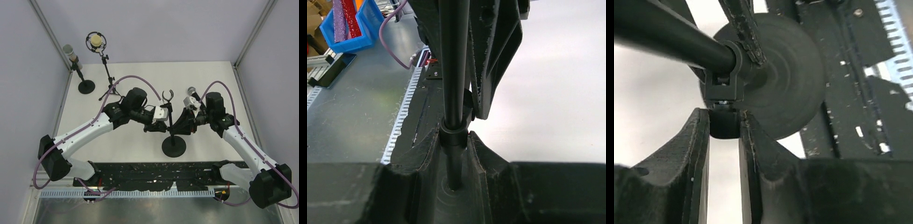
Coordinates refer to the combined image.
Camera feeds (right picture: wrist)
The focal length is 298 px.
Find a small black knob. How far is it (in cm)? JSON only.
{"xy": [724, 127], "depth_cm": 13.5}
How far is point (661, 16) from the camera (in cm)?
7.4
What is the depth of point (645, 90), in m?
0.381
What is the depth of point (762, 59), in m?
0.145
